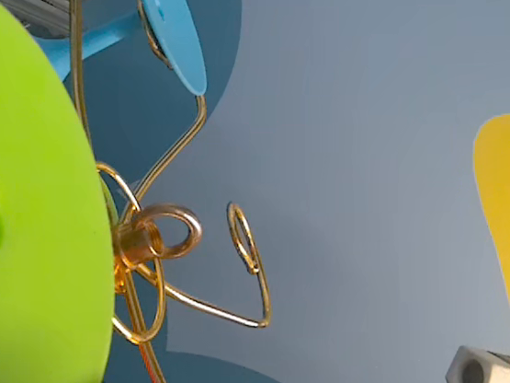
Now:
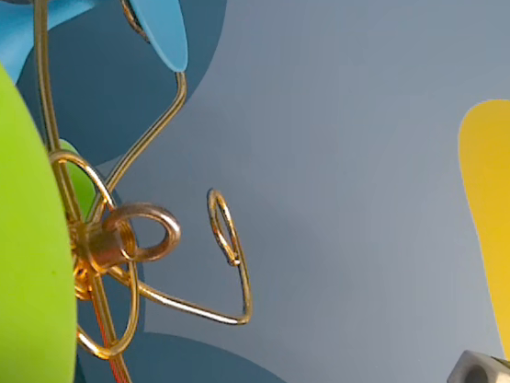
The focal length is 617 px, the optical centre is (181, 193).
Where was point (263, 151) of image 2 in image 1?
[280, 171]
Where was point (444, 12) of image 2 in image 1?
[455, 30]
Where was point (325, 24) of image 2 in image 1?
[338, 45]
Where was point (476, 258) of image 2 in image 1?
[496, 271]
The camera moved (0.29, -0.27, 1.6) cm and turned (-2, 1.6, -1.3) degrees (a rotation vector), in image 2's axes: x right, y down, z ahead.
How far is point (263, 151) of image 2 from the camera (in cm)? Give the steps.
Same point in image 1: (280, 171)
Lens distortion: small
Without the rotation = (280, 171) rotated by (2, -1.6, 1.3) degrees = (263, 152)
Shift in y = 152 - 151 = 1 px, too small to triangulate
Depth ≈ 75.5 cm
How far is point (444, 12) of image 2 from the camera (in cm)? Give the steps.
Same point in image 1: (455, 30)
Lens distortion: small, but non-square pixels can throw off triangulation
Depth ≈ 68.5 cm
